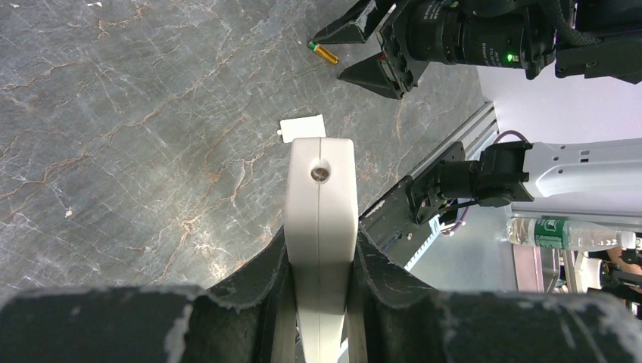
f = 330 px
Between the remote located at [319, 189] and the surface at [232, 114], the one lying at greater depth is the surface at [232, 114].
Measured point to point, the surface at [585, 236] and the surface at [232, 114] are 0.76 m apart.
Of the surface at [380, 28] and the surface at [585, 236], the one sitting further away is the surface at [585, 236].
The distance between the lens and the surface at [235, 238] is 0.31 m.
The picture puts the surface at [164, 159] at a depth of 0.27 m.
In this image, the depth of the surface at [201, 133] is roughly 0.29 m.
